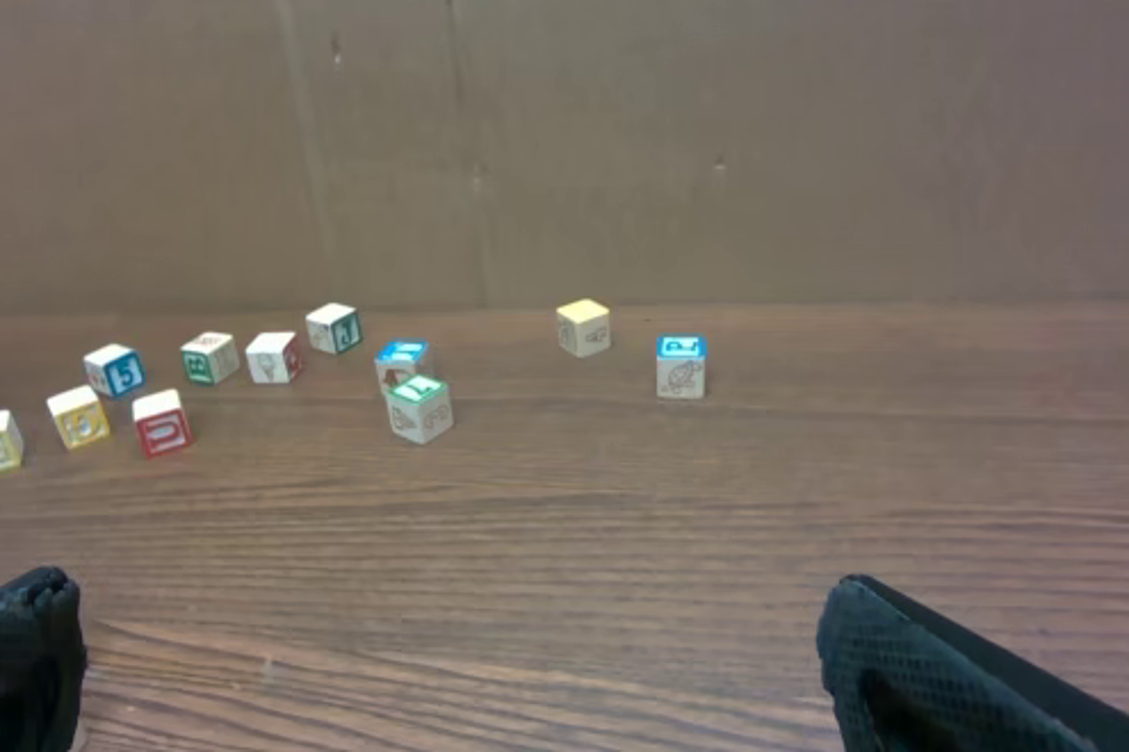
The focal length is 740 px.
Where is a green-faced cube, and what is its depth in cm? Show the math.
Position in the image: (420, 411)
Edge pixels: (413, 377), (427, 440)
Apparent size = √((427 - 413)² + (440 - 377)²) = 65 px
Physical size ≈ 4.0 cm
Depth = focal length · physical size / apparent size = 740 · 4.0 / 65 = 45.5 cm
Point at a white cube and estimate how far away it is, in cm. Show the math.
Position in the image: (680, 349)
Edge pixels: (681, 336), (681, 397)
Apparent size = 397 - 336 = 61 px
Physical size ≈ 4.0 cm
Depth = focal length · physical size / apparent size = 740 · 4.0 / 61 = 48.5 cm
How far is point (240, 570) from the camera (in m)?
0.383
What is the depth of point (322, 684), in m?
0.311
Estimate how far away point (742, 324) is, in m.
0.564
